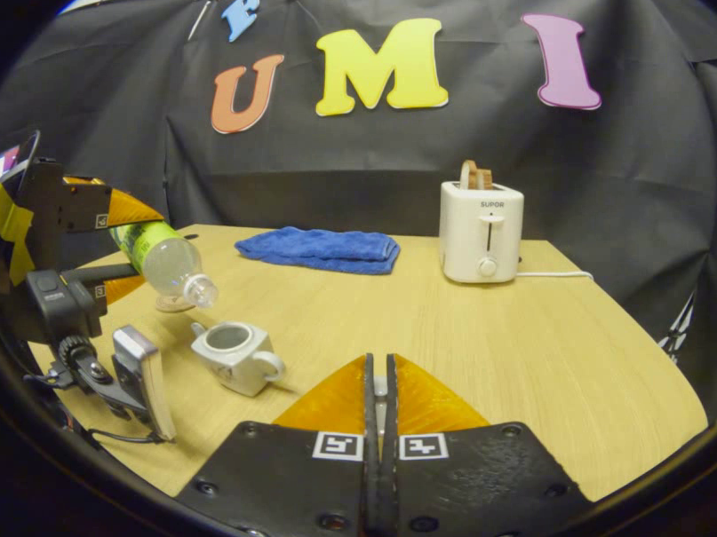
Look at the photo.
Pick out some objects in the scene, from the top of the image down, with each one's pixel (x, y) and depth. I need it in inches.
1. yellow letter: [407, 51], 22.4 in
2. orange letter: [224, 119], 30.6 in
3. white toaster: [480, 231], 16.2 in
4. blue towel: [350, 252], 21.3 in
5. white ceramic mug: [241, 356], 7.3 in

